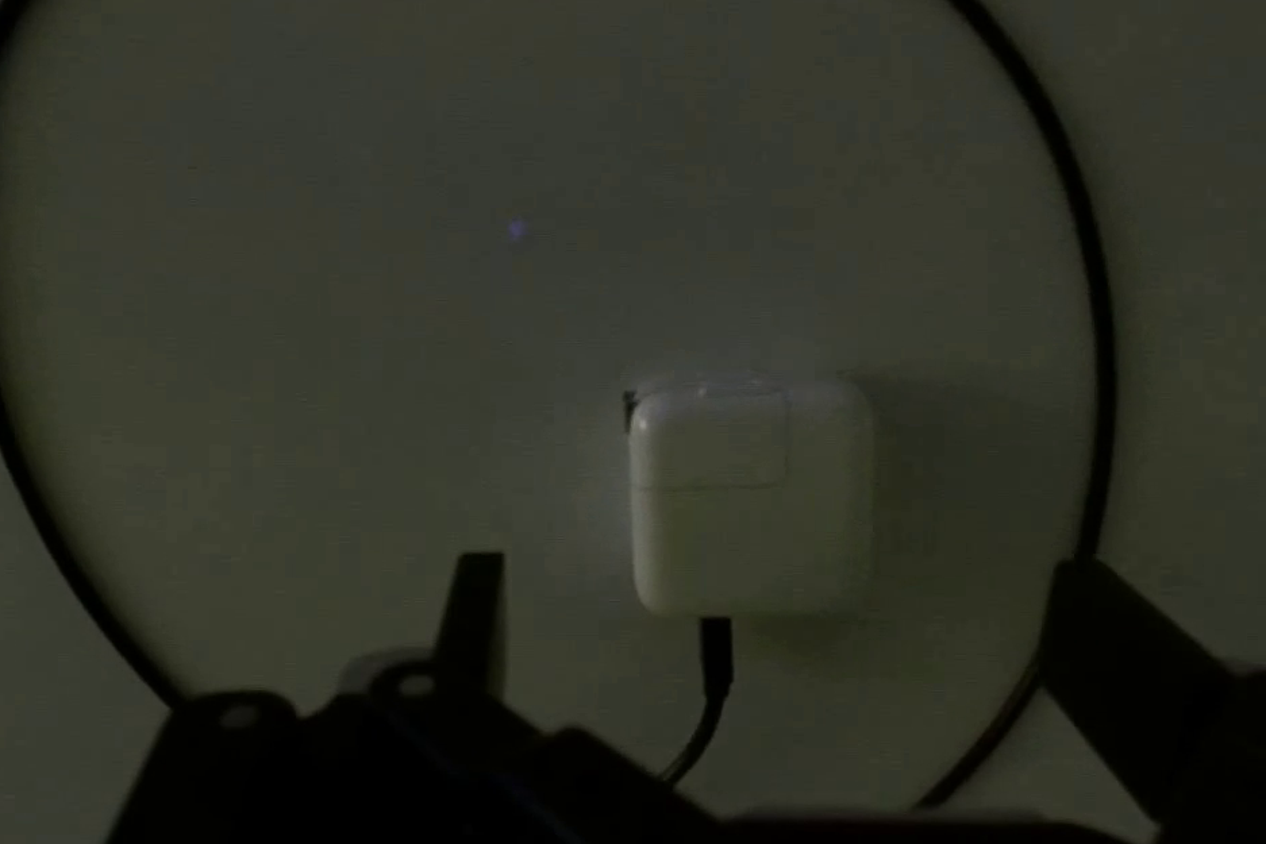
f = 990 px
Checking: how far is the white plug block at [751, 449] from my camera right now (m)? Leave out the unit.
0.182

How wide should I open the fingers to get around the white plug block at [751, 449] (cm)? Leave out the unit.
4.5

